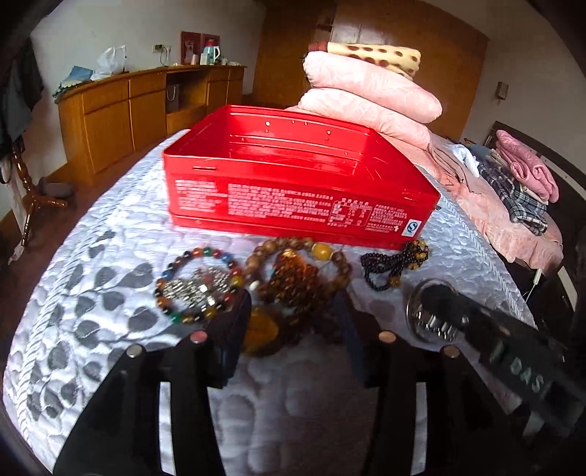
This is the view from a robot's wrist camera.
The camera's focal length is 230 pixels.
Could you work out the distance between the surface at x=124, y=211 and the amber pendant near x=260, y=327, in metres? Leave out the unit. 0.185
What distance separates the surface at x=350, y=202 from the camera, in metres? Leave out the unit. 0.172
How far is the amber pendant near x=260, y=327 from where the picture was taken, in metres? Leave out the unit. 0.125
If I drew a straight line from the surface at x=163, y=197 to the surface at x=294, y=134, how long would it be, in metres? Leave out the unit. 0.231
Depth reading at the surface at x=163, y=197, in metres? Leave out the unit. 0.211
Nearer to camera: the surface at x=181, y=286, or the surface at x=124, y=211? surface at x=181, y=286
Guess how far the surface at x=342, y=246 is from the lens. (Unit: metres) Leave out the unit. 0.201
